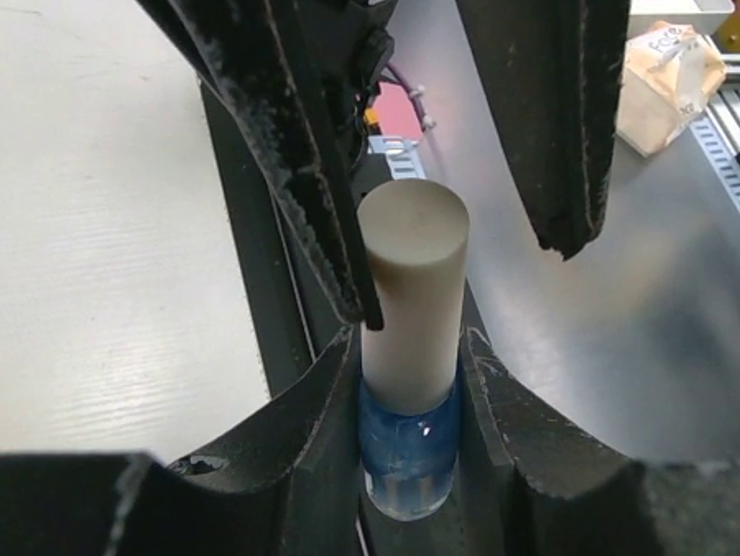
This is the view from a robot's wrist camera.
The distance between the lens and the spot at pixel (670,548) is 3.2 cm.
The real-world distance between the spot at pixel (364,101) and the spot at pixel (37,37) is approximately 25.6 cm.
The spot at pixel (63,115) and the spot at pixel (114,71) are 5.8 cm apart.
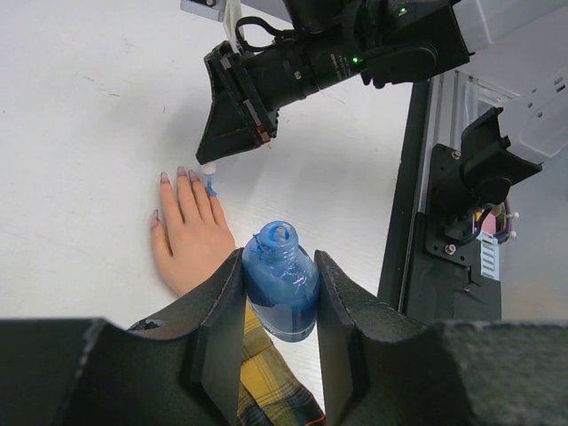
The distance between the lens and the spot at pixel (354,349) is 3.3 cm.
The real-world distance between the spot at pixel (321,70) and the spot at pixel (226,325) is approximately 29.6 cm.
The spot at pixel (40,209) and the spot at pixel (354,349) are 44.7 cm apart.
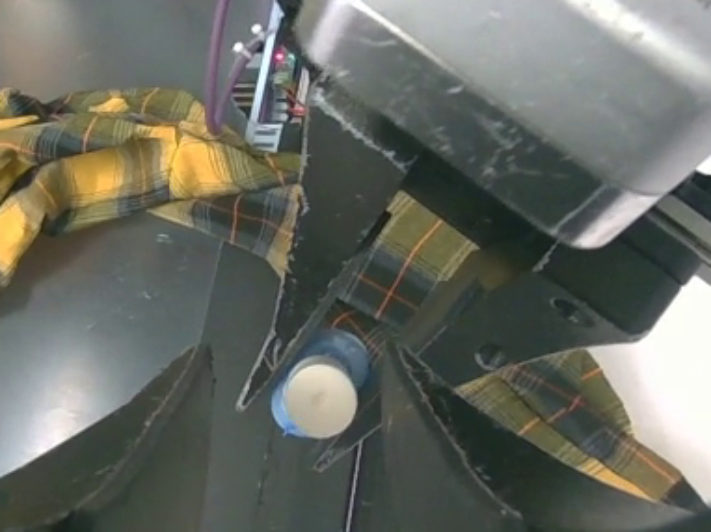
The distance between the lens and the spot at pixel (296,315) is 17.7 cm.
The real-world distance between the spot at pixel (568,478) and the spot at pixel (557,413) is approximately 37.3 cm.
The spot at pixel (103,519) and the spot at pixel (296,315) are 10.7 cm apart.
